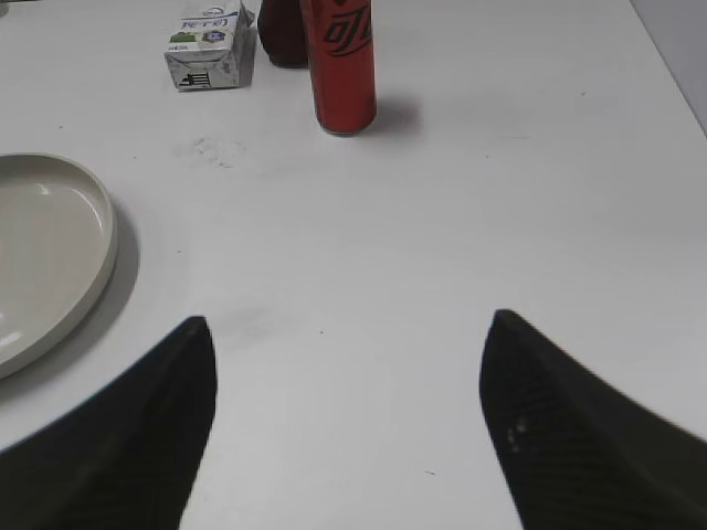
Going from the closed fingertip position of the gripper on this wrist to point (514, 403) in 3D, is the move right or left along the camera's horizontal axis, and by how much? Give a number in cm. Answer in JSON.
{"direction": "right", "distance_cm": 3.1}

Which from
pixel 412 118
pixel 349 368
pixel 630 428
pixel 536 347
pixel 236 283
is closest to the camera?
pixel 630 428

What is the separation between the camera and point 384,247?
1.354 ft

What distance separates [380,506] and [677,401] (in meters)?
0.19

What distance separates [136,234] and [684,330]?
15.90 inches

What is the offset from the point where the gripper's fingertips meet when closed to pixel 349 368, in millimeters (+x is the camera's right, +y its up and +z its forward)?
(-3, -56, 235)

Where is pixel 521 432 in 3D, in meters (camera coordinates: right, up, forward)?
(0.030, -0.034, 0.100)

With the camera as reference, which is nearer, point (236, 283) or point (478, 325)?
point (478, 325)

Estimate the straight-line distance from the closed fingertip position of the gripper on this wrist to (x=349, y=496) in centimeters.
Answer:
22.3

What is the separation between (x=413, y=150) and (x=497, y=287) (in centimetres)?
15.1

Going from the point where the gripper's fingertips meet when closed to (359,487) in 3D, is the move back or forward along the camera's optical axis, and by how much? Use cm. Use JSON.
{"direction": "forward", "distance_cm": 19.2}

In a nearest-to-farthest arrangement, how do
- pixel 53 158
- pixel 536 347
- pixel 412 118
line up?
pixel 536 347 < pixel 53 158 < pixel 412 118

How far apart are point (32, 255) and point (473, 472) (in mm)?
356

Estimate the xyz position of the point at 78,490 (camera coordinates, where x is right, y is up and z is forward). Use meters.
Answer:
(-0.032, -0.028, 0.063)

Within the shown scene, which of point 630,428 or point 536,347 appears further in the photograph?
point 536,347

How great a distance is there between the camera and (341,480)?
0.32 metres

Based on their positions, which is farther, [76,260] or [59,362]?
[76,260]

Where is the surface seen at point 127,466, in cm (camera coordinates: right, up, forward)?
(-3.2, -3.1, 7.7)

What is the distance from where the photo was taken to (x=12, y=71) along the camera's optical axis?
58.1 centimetres

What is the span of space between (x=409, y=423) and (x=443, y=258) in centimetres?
12.6

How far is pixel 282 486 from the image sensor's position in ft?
1.04

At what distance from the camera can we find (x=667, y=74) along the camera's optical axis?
1.677 ft

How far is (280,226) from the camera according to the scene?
432 mm

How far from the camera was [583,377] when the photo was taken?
0.09 meters

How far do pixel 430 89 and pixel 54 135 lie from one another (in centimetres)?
35.7

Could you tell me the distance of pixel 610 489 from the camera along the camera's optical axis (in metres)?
0.07

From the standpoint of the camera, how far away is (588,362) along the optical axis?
1.144 feet
